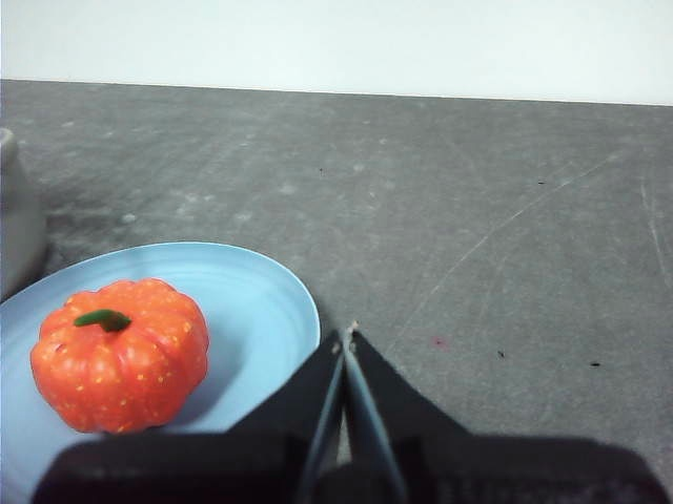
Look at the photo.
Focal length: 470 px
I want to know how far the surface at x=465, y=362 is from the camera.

0.281 meters

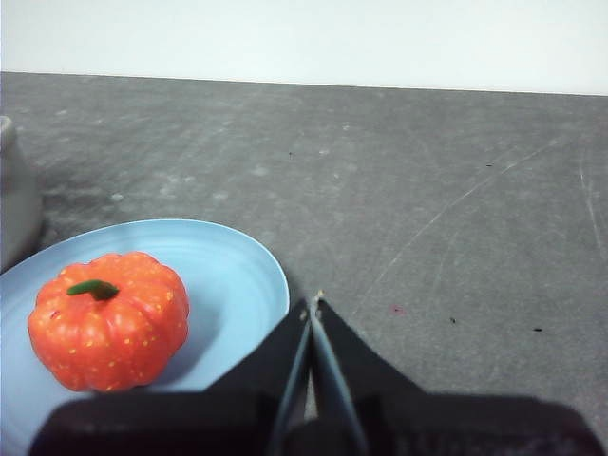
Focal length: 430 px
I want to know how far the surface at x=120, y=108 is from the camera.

0.649 meters

